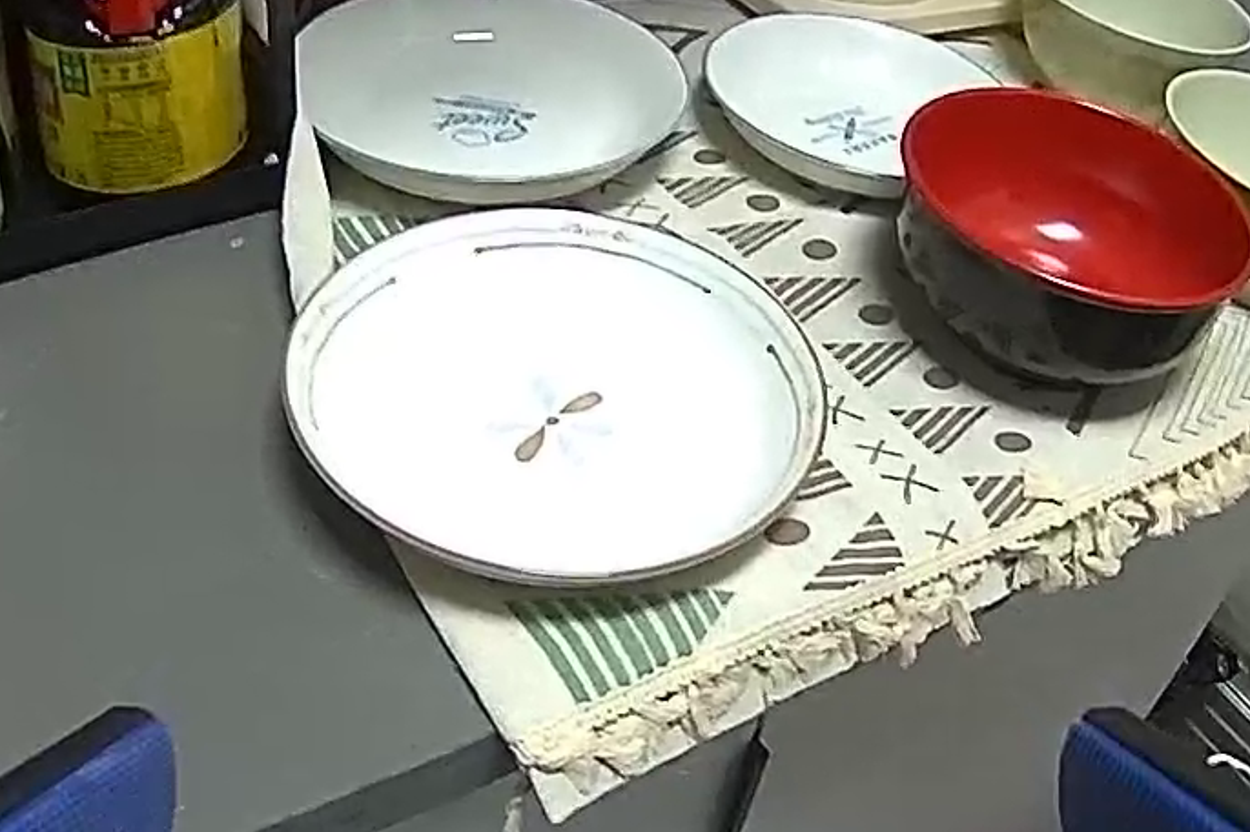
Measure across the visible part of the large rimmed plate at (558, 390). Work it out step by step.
True size ≈ 20.2 cm
Edge pixels: (281, 380), (826, 422)
Size in pixels = √((826 - 281)² + (422 - 380)²) = 547 px
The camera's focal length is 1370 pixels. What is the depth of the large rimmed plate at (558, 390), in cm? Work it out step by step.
Distance from the camera = focal length × true size / size in pixels = 1370 × 20.2 / 547 = 50.6 cm
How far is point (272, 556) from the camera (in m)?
0.468
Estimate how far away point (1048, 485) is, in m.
0.540
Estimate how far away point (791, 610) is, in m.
0.474
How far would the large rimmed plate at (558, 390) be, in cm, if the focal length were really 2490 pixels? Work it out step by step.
Distance from the camera = focal length × true size / size in pixels = 2490 × 20.2 / 547 = 92.0 cm
